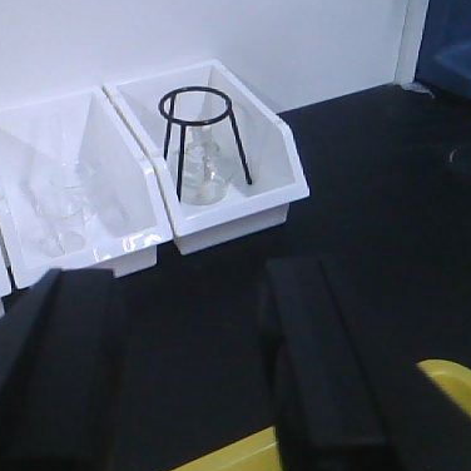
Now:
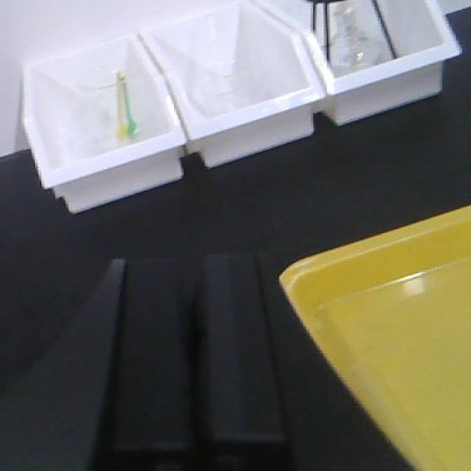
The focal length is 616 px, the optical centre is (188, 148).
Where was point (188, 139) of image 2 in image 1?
[14, 288]
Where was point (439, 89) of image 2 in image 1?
[284, 220]
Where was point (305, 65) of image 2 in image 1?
[154, 201]
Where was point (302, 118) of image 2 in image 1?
[146, 254]
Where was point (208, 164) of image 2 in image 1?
hidden
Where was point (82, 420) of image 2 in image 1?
on the gripper
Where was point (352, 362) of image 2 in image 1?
out of view
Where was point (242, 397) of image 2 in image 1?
on the gripper
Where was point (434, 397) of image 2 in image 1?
out of view
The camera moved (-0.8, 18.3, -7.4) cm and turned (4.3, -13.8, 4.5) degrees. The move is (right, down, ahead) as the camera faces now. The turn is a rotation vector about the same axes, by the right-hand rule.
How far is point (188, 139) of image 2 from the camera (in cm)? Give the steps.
Same point in image 1: (14, 288)
Lens distortion: small
Corrected for the turn = (14, 288) rotated by (-4.3, 13.8, -4.5) degrees = (178, 339)
Shift in y = 339 - 139 = 200 px
Pixels from centre = 339 - 148 = 191 px
Depth = (focal length × move down - pixels from centre × move ahead) / shift = (616 × 18.3 - 191 × (-7.4)) / 200 = (11272.8 - (-1413.4)) / 200 = 12686.2 / 200 = 63.4 cm
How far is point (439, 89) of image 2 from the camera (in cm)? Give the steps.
Same point in image 1: (284, 220)
Lens distortion: small
Corrected for the turn = (284, 220) rotated by (-4.3, 13.8, -4.5) degrees = (455, 260)
Shift in y = 260 - 89 = 171 px
Pixels from centre = 260 - 148 = 112 px
Depth = (focal length × move down - pixels from centre × move ahead) / shift = (616 × 18.3 - 112 × (-7.4)) / 171 = (11272.8 - (-828.8)) / 171 = 12101.6 / 171 = 70.8 cm
